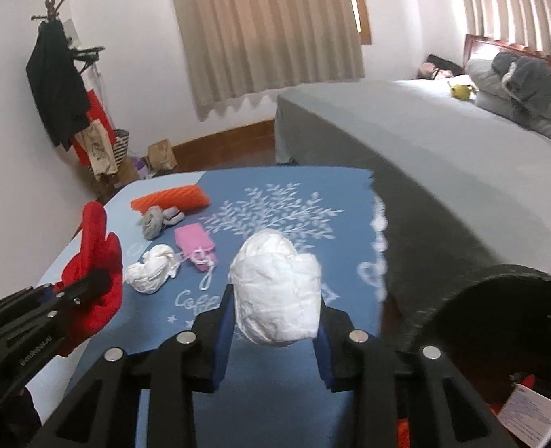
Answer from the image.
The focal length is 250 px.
Q: what is distance of the white wad located at column 152, row 271 to the camera
In centimetres, please. Just the number.
A: 26.1
Q: Does the blue cloth located at column 292, row 194 lie farther from the camera than the pink pouch located at column 193, row 240? Yes or no?
A: yes
Q: Estimate the distance from the camera to the grey rag located at column 158, row 220. In centimetres, please. Just the number.
A: 34.9
Q: Which is more close to camera, point column 273, row 406 or point column 403, row 191?
A: point column 273, row 406
